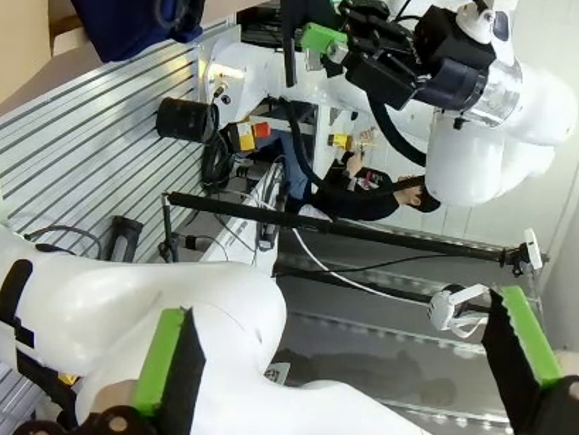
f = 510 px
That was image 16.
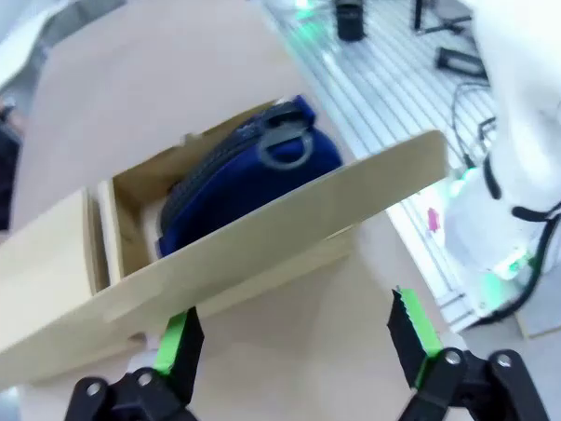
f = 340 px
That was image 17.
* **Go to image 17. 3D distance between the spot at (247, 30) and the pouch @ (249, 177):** 47.6 cm
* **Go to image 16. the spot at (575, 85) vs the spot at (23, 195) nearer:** the spot at (23, 195)
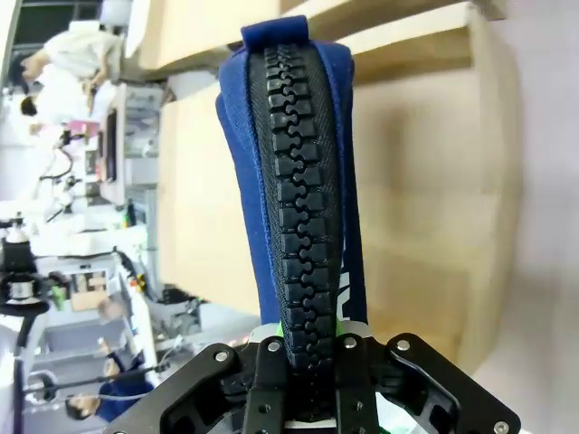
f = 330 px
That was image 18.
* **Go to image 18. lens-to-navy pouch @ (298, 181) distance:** 8.9 cm
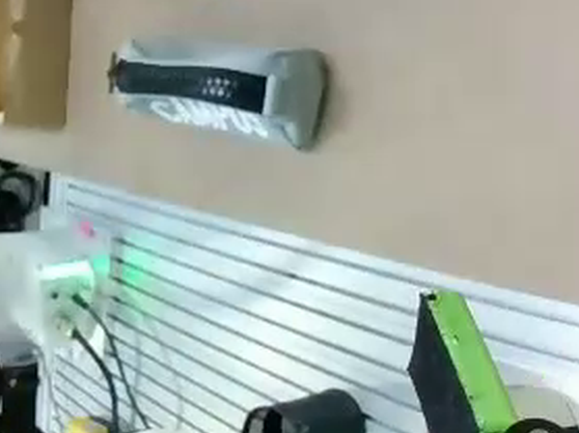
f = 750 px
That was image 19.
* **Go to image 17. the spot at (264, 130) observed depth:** 25.5 cm
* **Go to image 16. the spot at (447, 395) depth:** 288.5 cm
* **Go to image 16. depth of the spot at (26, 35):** 27.6 cm
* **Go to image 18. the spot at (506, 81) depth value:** 15.7 cm
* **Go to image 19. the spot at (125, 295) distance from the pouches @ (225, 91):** 58.5 cm
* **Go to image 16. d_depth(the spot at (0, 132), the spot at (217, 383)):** 22.3 cm
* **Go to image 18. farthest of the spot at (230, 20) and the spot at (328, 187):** the spot at (230, 20)
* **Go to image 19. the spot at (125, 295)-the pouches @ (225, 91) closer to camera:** the pouches @ (225, 91)
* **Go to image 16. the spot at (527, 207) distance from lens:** 360.0 cm
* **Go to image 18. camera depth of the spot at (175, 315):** 185.9 cm
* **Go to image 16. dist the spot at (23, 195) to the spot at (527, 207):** 366.7 cm
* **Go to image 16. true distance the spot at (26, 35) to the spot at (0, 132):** 34.3 cm
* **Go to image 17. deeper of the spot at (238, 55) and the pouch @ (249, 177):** the spot at (238, 55)
